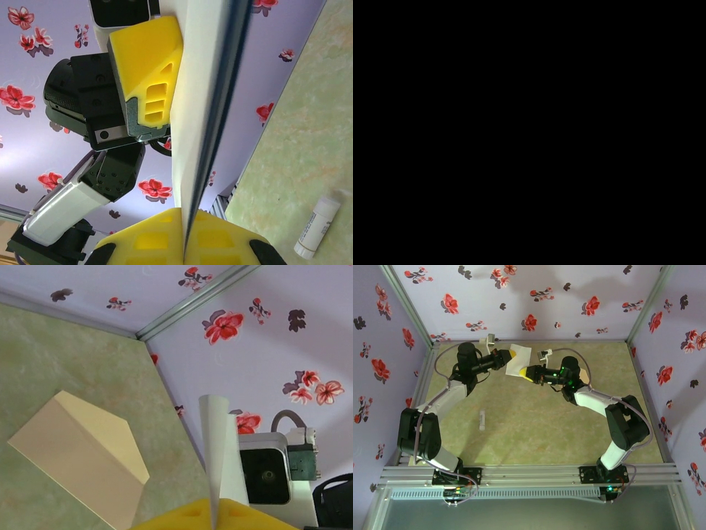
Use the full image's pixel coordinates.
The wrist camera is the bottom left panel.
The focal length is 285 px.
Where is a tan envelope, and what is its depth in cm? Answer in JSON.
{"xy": [80, 456], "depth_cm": 43.2}
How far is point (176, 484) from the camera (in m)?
0.627
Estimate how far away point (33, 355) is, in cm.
44.1
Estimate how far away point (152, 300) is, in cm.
71.0
